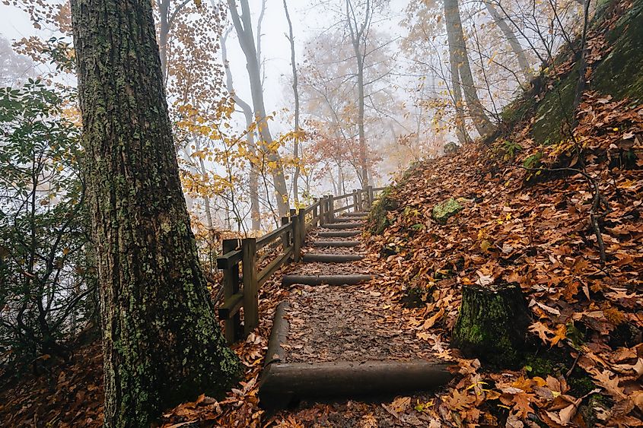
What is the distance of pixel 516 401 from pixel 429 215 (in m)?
3.82

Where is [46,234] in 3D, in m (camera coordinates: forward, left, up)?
(4.24, 4.16, -0.31)

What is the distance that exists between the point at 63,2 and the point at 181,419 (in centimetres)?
1264

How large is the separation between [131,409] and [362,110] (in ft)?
48.3

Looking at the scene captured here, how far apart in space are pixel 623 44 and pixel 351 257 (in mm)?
5860

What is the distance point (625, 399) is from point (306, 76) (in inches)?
934

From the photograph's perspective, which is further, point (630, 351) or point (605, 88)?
point (605, 88)

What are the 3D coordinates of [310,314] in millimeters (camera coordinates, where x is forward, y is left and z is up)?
(3883, 148, -1391)

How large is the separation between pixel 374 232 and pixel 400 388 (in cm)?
490

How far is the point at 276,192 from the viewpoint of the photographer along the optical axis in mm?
12102

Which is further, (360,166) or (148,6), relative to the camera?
(360,166)

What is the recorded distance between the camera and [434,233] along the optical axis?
189 inches

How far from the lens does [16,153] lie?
4.09 metres

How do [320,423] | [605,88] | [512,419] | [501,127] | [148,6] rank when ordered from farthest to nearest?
1. [501,127]
2. [605,88]
3. [148,6]
4. [320,423]
5. [512,419]

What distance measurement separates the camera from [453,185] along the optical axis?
6.05 metres

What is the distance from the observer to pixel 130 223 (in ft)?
7.70

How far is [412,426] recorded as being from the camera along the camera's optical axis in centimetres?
204

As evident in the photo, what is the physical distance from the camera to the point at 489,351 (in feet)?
7.95

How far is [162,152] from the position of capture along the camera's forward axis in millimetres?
2551

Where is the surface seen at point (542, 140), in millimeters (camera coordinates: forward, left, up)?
(4895, -3865, 1288)

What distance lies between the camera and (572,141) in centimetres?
394

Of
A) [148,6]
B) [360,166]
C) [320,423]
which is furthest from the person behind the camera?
[360,166]

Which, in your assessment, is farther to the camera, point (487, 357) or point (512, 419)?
point (487, 357)
